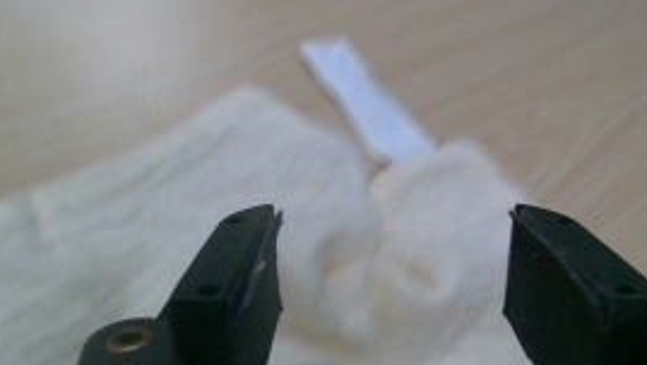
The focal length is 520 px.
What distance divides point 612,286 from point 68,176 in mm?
207

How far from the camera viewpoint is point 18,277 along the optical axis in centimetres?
18.6

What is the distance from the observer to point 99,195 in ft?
0.700

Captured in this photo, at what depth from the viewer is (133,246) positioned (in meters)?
0.201

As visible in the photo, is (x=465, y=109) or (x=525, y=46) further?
(x=525, y=46)

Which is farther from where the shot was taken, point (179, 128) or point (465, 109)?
point (465, 109)

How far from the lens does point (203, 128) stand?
0.804ft

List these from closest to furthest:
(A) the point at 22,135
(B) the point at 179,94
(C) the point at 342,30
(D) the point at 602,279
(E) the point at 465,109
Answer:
(D) the point at 602,279 → (A) the point at 22,135 → (B) the point at 179,94 → (E) the point at 465,109 → (C) the point at 342,30

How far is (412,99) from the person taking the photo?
28.5cm

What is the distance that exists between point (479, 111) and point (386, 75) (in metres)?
0.056

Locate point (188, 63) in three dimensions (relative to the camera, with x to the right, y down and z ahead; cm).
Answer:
(-6.9, -6.1, 27.3)

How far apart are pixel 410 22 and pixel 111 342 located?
30.3 centimetres

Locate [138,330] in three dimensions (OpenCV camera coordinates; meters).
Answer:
(-0.026, 0.021, 0.073)

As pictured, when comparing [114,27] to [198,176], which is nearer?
[198,176]

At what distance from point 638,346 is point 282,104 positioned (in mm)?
217

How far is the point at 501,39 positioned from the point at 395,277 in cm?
20.5

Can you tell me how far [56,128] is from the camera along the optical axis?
0.232 meters

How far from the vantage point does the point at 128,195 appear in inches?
8.47

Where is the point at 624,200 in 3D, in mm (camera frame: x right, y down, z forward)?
(154, 9, 260)

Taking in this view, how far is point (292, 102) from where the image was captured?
26.7 centimetres

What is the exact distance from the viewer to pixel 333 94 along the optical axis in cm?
27.5

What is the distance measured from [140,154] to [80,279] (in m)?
0.063

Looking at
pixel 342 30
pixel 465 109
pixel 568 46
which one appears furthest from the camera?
pixel 568 46
